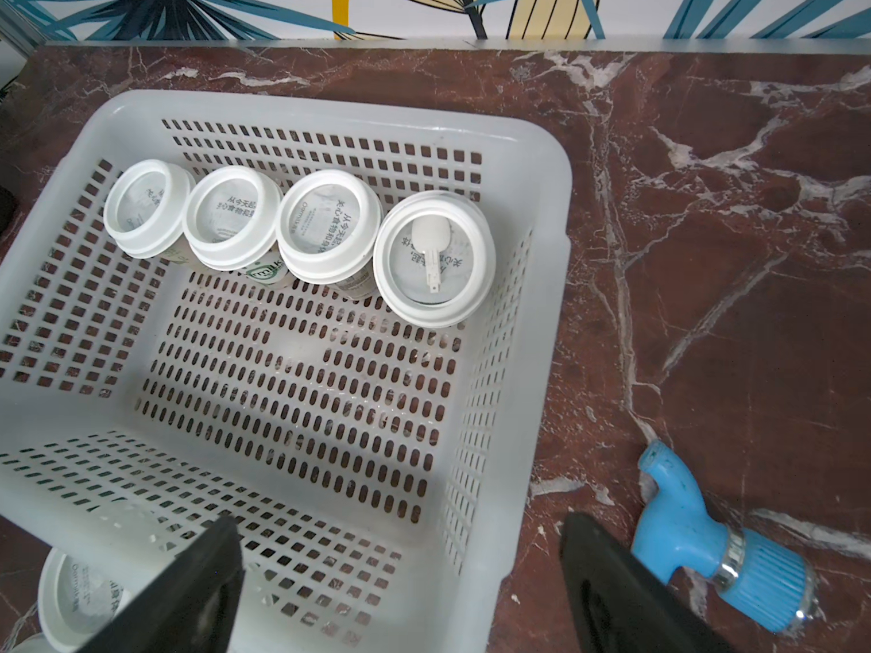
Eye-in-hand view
Imagine someone sliding the blue nozzle at column 681, row 529 over to the basket at column 334, row 107. Right or left, in the image? Left.
with the blue nozzle at column 681, row 529 as reference, is the basket at column 334, row 107 up or down in the image Up.
